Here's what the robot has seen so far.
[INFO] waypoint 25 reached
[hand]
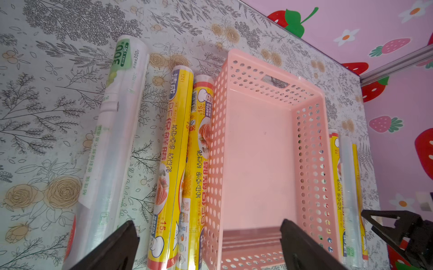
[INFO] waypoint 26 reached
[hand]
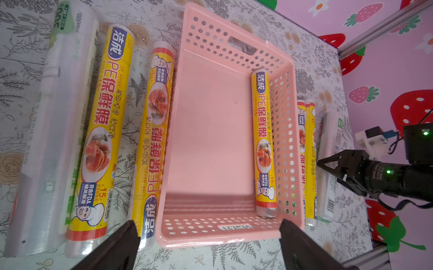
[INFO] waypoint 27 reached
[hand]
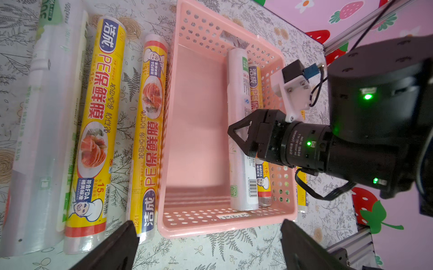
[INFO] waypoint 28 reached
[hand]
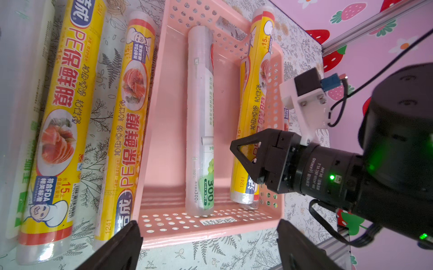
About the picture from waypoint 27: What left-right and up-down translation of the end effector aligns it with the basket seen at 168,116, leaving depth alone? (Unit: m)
0.058 metres left, 0.022 metres up

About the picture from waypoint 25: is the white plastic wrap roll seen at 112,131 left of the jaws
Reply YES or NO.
YES

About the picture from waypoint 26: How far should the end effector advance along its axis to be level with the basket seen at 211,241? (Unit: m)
0.055 metres

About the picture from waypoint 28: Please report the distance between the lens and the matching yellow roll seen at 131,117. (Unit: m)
0.203 metres

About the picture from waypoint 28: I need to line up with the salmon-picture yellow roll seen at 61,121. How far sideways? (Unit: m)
0.165 metres left

